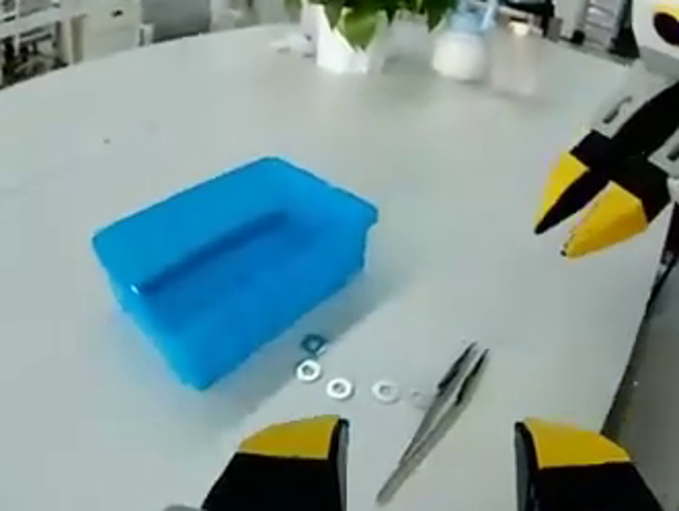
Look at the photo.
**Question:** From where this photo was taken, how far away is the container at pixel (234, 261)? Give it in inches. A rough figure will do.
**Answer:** 13in

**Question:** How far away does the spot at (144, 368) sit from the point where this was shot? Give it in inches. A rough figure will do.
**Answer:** 10in

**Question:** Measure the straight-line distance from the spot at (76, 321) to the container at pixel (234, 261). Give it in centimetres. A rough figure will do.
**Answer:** 13cm

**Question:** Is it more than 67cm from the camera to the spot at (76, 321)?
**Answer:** No

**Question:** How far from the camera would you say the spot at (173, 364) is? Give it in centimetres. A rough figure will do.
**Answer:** 24cm

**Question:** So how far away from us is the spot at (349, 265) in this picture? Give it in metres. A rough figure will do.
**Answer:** 0.31m

